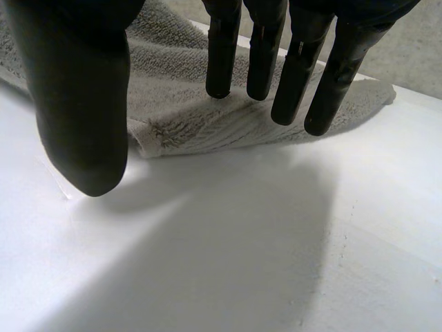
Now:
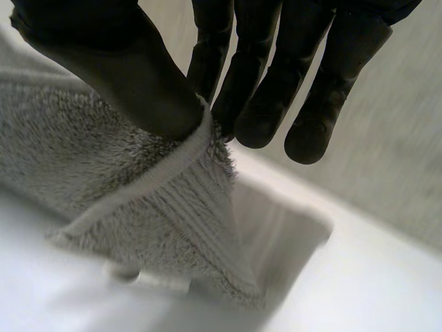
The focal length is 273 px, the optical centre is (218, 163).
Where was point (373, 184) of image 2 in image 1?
[429, 59]
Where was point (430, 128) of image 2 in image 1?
out of view
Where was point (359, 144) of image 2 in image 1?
[413, 16]
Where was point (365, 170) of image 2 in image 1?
[420, 45]
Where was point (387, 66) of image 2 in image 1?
out of view
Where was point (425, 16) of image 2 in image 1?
out of view
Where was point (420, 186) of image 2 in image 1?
out of view
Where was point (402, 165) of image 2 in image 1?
out of view
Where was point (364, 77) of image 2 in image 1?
out of view
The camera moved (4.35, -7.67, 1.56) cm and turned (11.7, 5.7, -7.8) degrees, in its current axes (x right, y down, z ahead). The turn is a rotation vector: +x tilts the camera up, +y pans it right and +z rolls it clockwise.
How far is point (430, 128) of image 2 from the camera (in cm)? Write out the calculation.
Match in image 1: out of view, so can't triangulate
Depth by eye: about 50.1 cm
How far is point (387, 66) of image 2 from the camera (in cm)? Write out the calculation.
Match in image 1: out of view, so can't triangulate
Depth by eye: about 51.6 cm
